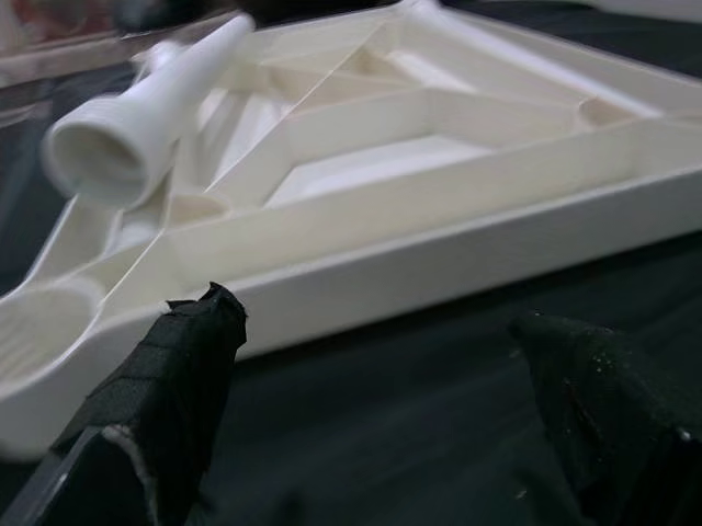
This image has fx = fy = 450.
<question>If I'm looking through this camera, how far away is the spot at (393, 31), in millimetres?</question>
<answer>Estimated at 428 mm.</answer>
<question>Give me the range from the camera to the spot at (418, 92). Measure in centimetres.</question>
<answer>The camera is 28.5 cm from the spot at (418, 92).</answer>
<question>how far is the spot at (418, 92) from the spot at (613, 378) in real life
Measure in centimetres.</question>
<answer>I get 25.1 cm.</answer>
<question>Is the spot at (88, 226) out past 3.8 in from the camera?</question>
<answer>yes</answer>
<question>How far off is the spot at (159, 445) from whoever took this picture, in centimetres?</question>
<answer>6.5 cm or so.</answer>
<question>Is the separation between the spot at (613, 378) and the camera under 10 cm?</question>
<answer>yes</answer>
